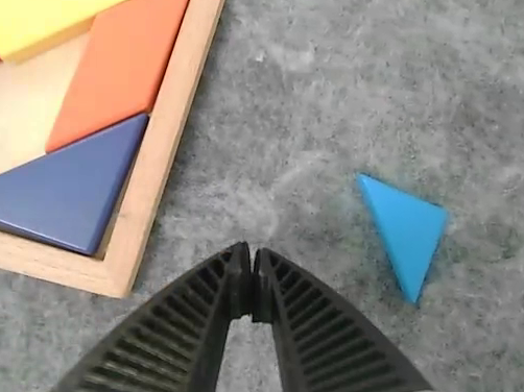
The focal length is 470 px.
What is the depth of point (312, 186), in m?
0.167
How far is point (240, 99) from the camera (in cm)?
16.6
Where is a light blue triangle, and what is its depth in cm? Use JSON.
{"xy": [405, 231], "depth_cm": 16.4}
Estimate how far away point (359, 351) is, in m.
0.091
